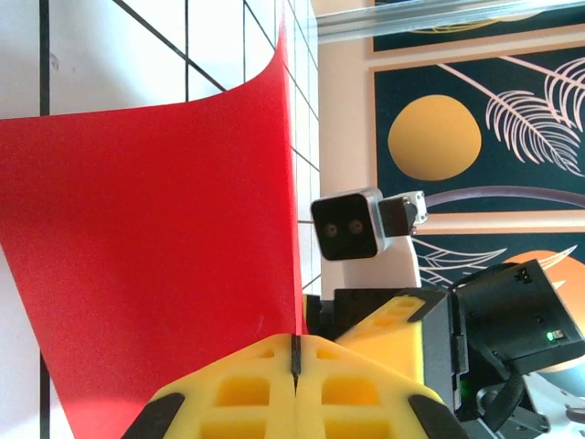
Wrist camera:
Seen from the camera, point (437, 283) lies at a depth of 73.3 cm.
distance from point (353, 274) to point (335, 402) is roughly 15.8 cm
The camera's distance to point (301, 79) is greater than its distance to point (353, 274) by 33.1 cm.
The estimated depth of point (335, 402) from the camera is 7.3 cm.
